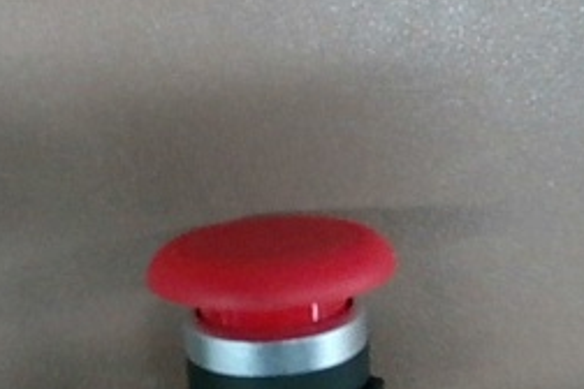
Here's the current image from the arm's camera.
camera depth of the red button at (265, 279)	13 centimetres
